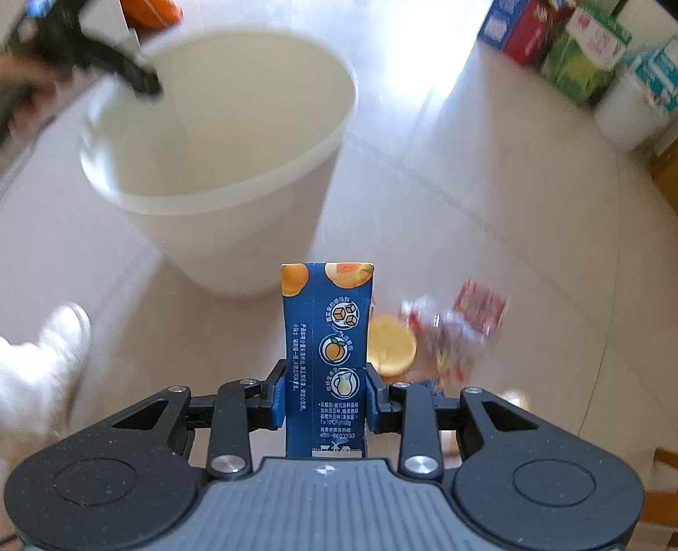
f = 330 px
Query: From where this photo was taken, how far away is the spot at (240, 440)?
Options: 0.225 meters | 0.121 meters | 0.065 meters | 0.035 meters
Result: 0.065 meters
Query: From where this photo was taken, how far away is the spot at (467, 76)?
Options: 0.746 meters | 0.353 meters | 1.573 meters
Result: 0.746 meters
Query: From where this photo was taken, how far away is the spot at (388, 314)?
Options: 1.020 meters | 0.475 meters | 2.192 meters
Result: 0.475 meters
Query: From where this photo was taken, how far away is the spot at (565, 306)?
Options: 0.135 meters | 0.068 meters | 0.268 meters | 0.531 meters
Result: 0.531 meters
